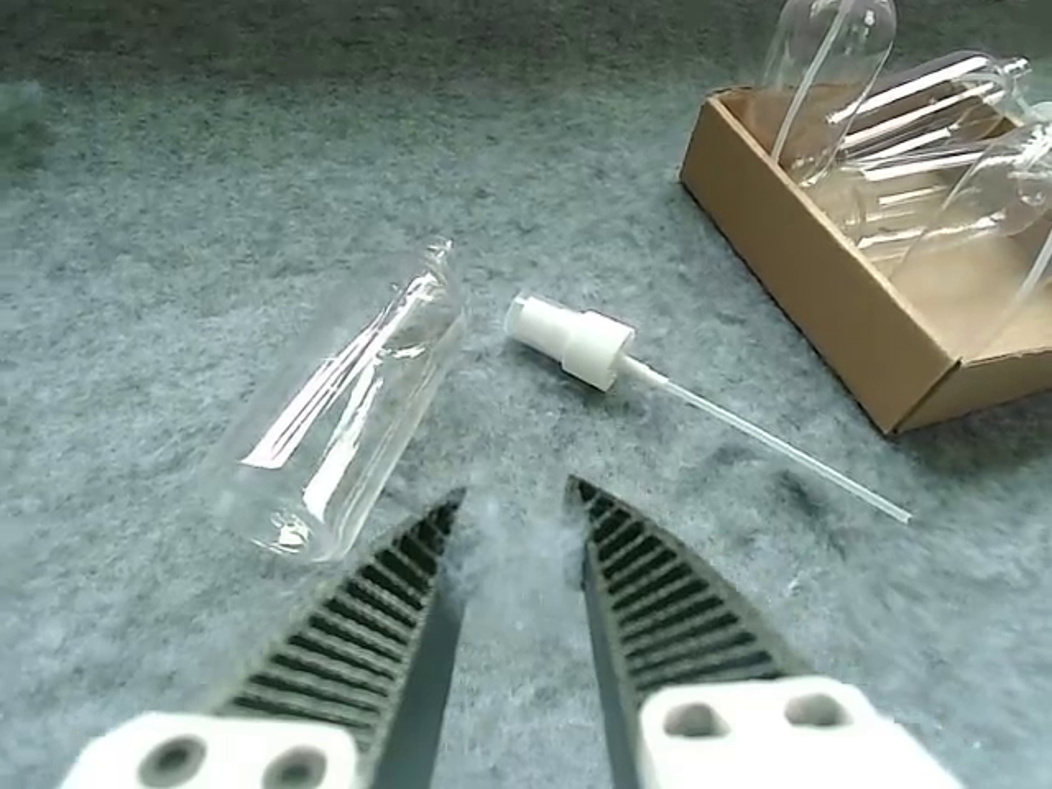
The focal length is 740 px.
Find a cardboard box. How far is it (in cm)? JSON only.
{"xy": [904, 373], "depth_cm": 24.6}
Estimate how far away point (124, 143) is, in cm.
29.0
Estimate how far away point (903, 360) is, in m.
0.245
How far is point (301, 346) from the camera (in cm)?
24.3
